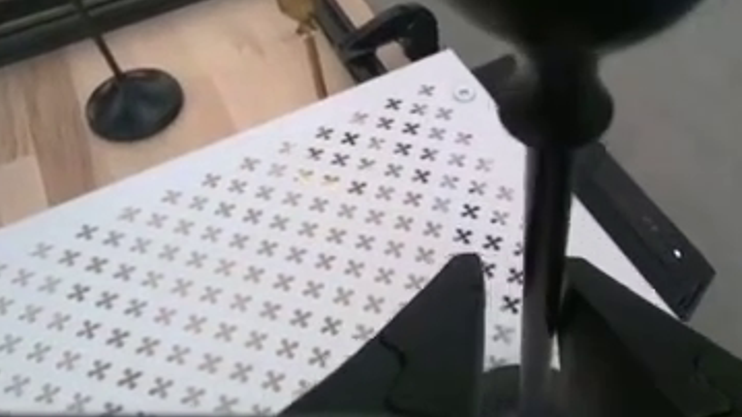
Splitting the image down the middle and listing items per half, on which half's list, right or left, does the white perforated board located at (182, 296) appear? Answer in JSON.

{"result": "left"}

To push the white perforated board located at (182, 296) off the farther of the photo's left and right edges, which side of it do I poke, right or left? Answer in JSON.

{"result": "left"}

